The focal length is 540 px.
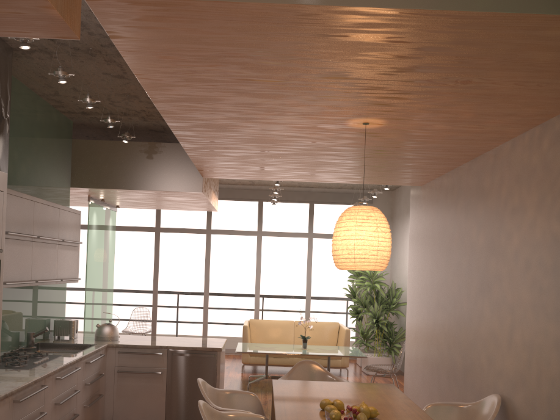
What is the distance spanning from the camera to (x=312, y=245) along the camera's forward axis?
1078cm

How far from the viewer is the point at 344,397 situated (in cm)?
390

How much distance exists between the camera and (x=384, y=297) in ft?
29.5

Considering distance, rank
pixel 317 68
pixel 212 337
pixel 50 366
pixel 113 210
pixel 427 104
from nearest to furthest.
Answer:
1. pixel 317 68
2. pixel 427 104
3. pixel 50 366
4. pixel 113 210
5. pixel 212 337

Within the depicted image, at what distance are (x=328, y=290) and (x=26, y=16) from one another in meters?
9.21

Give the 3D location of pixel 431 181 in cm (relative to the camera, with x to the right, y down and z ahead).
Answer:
(168, -32, 611)

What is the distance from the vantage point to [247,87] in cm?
321

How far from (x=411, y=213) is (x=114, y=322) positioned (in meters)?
6.54

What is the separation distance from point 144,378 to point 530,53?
180 inches

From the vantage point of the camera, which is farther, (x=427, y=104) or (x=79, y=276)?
(x=79, y=276)

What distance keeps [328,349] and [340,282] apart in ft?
9.38

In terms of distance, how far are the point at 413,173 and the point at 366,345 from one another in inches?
198

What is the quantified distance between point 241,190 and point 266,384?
423 cm

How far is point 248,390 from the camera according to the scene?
294 inches

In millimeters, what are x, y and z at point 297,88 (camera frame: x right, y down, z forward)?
(101, -695, 3192)

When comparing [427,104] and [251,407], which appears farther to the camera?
[251,407]

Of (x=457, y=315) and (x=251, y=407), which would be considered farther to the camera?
(x=457, y=315)

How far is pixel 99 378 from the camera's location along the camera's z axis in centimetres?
507

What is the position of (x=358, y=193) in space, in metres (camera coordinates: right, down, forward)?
(1.58, -0.31, 10.94)

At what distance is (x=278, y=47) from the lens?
8.65ft

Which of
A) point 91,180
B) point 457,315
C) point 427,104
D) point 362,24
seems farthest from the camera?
point 91,180

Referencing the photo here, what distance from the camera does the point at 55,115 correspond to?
591cm

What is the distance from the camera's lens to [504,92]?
3.16 meters
